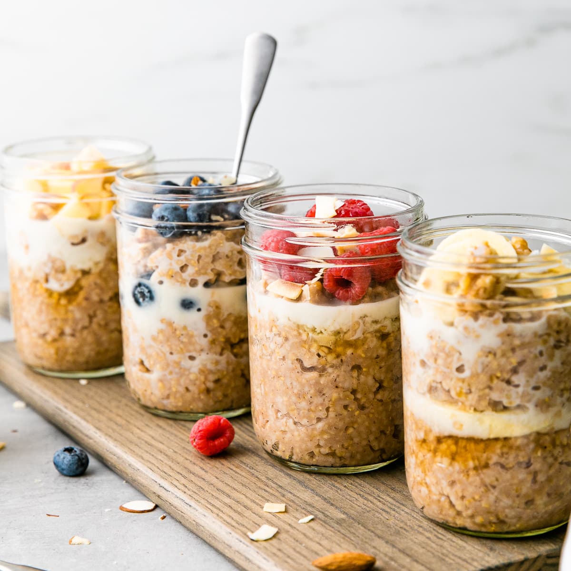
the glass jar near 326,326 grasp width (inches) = 2.8
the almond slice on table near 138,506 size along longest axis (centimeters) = 1.8
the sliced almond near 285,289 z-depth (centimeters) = 62.9
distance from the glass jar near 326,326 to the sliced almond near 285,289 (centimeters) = 2.7
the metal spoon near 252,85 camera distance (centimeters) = 70.6
